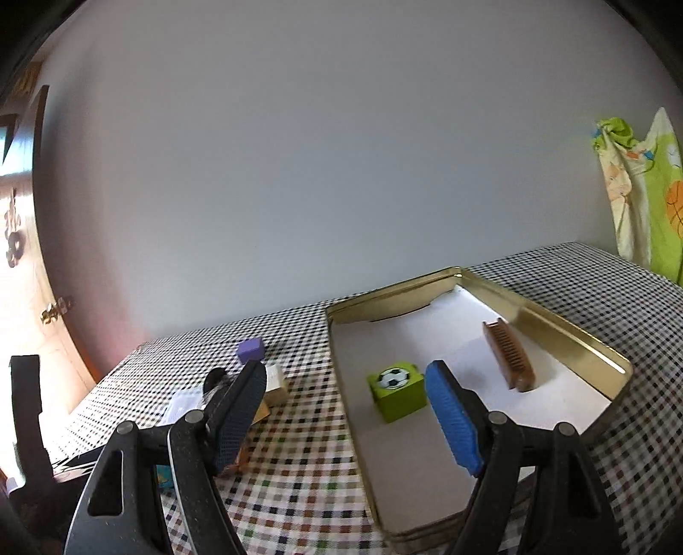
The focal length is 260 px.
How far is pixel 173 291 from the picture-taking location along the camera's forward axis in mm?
549

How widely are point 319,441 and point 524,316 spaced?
230mm

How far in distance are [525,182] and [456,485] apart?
0.541 meters

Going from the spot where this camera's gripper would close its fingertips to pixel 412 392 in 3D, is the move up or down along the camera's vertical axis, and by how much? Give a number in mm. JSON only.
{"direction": "down", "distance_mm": 40}

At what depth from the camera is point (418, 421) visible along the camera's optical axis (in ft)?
0.625

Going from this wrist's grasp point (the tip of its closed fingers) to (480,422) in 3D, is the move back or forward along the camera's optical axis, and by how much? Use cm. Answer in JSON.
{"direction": "back", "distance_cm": 6.3}

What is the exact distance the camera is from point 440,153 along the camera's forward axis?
1.327 ft

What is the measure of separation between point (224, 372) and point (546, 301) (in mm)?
431

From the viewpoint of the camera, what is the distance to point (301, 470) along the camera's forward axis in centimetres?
17.4

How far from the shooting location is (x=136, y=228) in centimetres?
49.6

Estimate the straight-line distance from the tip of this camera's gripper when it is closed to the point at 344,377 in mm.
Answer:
145

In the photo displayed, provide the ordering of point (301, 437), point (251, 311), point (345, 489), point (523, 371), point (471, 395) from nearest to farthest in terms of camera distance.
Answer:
1. point (471, 395)
2. point (345, 489)
3. point (523, 371)
4. point (301, 437)
5. point (251, 311)

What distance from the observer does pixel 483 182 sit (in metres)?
0.417

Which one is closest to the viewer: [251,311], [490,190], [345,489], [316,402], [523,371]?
[345,489]

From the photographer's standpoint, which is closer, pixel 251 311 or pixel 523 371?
pixel 523 371

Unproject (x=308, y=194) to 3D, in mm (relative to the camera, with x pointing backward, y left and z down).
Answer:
(-453, 61, -183)

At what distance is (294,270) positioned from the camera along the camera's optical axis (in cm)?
51.0

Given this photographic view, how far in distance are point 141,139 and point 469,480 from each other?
80.1 centimetres

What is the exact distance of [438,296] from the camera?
0.356m

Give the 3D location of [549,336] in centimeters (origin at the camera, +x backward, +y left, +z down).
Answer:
(-18.6, -19.3, 3.9)

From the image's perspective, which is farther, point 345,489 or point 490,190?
point 490,190

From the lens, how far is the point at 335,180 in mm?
440

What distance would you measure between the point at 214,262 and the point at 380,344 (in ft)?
1.326

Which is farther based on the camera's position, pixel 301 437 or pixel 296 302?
pixel 296 302

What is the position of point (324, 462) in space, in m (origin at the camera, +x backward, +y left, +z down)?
(-0.178, 0.014, 0.133)

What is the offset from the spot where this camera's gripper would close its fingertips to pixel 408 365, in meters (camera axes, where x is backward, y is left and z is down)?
(-0.078, -0.054, 0.023)

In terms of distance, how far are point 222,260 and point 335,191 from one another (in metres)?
0.274
